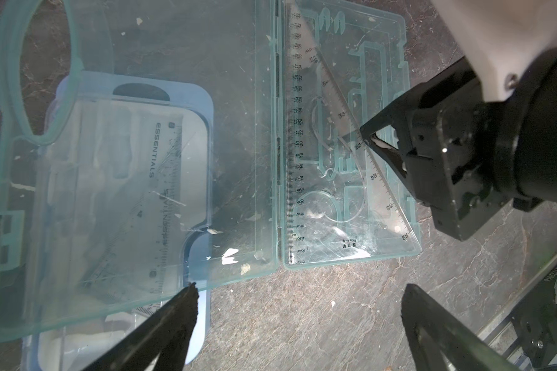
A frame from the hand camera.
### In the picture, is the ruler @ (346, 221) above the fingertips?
Yes.

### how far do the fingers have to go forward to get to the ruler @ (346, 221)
0.111 m or so.

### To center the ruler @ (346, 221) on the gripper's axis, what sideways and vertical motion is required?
The sideways and vertical offset from the gripper's axis to the ruler @ (346, 221) is 0.046 m to the right and 0.042 m down.

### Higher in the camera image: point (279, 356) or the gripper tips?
The gripper tips are higher in the camera image.

